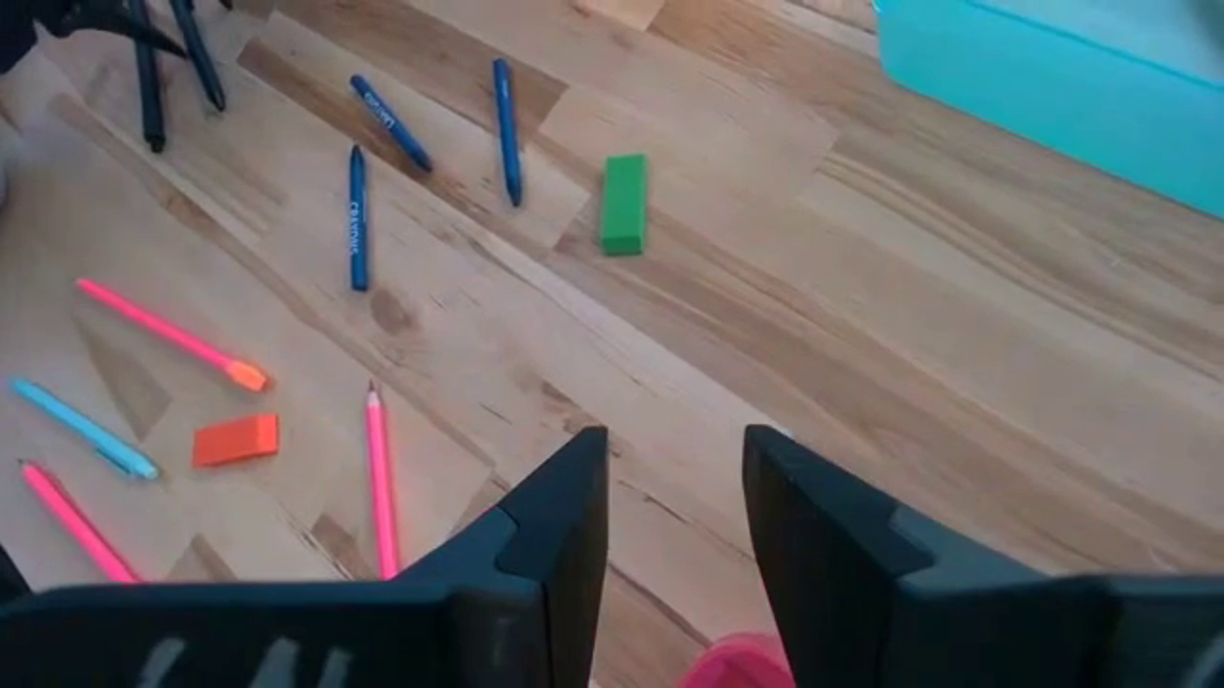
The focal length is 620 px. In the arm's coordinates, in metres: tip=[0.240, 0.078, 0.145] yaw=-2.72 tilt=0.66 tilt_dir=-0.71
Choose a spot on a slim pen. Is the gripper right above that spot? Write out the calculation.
Slim pen: pixel (358, 241)
Going straight down, the gripper lands at: (773, 472)
Error right in the picture ≈ -0.214 m
Error up in the picture ≈ 0.124 m
Picture right, in the arm's axes = (cos(yaw), sin(yaw)) = (cos(-2.72), sin(-2.72)) = (-0.912, -0.409)
Picture up, in the arm's axes = (-sin(yaw), cos(yaw)) = (0.409, -0.912)
Move = error right × picture right + error up × picture up = -0.214 × (-0.912, -0.409) + 0.124 × (0.409, -0.912) = (0.246, -0.026) m
New position = tip + move = (0.240, 0.078) + (0.246, -0.026) = (0.486, 0.052) m
Distance to move = √(0.246² + (-0.026)²) = 0.247 m
Lined up (within 0.02 m)? 0.247 ≥ 0.02, so no
